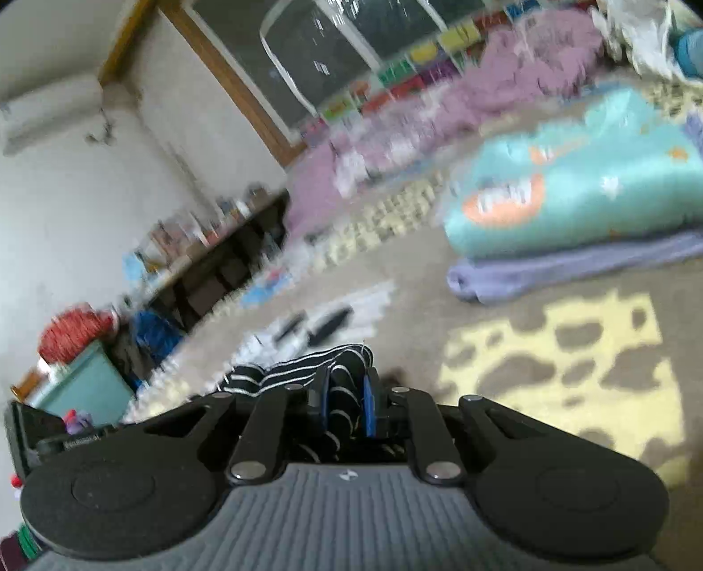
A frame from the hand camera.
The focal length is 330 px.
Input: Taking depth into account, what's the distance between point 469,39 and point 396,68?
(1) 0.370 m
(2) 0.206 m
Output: 1
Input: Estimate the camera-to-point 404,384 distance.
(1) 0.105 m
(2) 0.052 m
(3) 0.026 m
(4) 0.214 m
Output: 4
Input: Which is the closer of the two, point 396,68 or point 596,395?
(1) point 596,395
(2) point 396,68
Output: 1
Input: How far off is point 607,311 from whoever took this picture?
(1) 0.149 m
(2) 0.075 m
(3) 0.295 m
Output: 1
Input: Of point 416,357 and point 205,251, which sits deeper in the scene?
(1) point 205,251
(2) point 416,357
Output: 1
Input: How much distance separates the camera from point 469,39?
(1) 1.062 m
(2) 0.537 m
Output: 1
